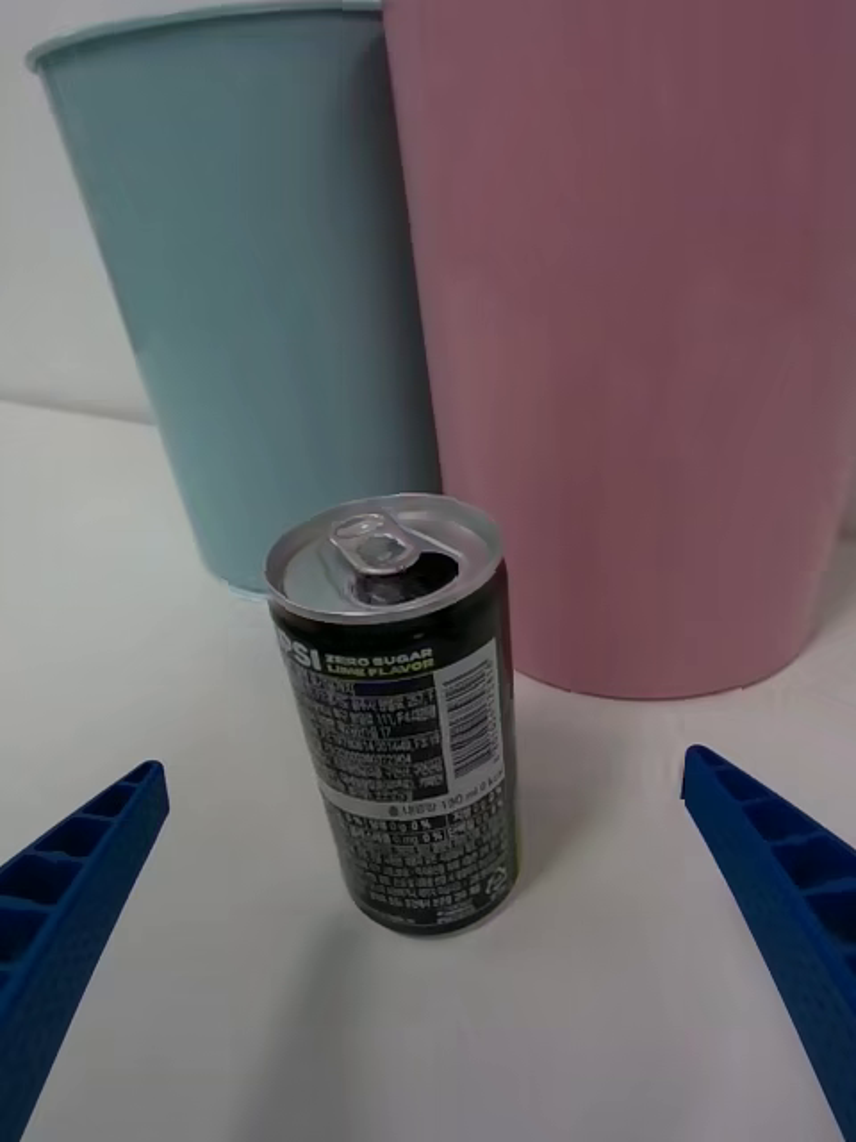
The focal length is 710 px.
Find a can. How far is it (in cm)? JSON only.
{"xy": [402, 712], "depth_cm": 14.0}
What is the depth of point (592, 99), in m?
0.16
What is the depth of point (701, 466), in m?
0.20
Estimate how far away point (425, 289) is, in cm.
22.6
